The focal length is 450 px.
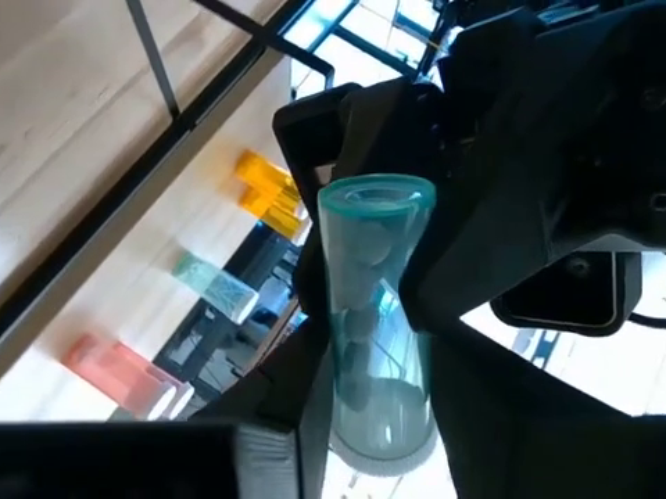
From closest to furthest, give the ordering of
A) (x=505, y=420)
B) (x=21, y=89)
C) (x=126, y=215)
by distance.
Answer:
(x=505, y=420) < (x=126, y=215) < (x=21, y=89)

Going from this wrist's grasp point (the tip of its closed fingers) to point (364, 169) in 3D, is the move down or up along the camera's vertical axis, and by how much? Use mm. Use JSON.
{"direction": "up", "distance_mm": 44}

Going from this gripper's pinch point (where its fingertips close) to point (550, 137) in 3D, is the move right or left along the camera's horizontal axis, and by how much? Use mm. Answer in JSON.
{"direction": "right", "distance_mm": 40}

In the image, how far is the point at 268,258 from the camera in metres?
3.05

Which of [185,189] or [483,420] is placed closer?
[483,420]

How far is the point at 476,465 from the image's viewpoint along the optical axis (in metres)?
0.07

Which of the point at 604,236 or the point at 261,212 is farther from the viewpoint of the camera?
the point at 261,212

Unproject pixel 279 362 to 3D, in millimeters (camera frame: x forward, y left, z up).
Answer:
(76, 9, -19)

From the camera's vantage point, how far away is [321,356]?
0.08m

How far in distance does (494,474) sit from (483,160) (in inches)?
2.67

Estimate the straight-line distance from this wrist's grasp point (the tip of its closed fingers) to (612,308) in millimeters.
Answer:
117

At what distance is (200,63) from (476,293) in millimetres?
472

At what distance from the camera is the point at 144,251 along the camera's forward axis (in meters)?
0.28

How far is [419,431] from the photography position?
97 mm

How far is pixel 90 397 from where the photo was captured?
33.0 cm

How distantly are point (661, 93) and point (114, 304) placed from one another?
0.940 ft

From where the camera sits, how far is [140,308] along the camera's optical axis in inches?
12.67

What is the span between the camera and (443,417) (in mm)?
88

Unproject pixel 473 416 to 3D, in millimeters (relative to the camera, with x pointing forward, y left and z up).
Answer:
(74, -23, -28)

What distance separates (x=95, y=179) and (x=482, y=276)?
0.44 m

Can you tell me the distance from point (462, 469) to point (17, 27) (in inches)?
13.88

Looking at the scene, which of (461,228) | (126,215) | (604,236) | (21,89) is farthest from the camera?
(21,89)

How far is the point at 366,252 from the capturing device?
0.09 metres

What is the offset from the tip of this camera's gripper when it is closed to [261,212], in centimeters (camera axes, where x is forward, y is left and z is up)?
(27.5, 7.3, 5.0)

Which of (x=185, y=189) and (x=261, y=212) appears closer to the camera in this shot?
(x=185, y=189)

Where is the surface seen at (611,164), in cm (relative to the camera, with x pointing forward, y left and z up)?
(12.3, -7.8, 2.4)

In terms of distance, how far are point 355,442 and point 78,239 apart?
1.474 feet
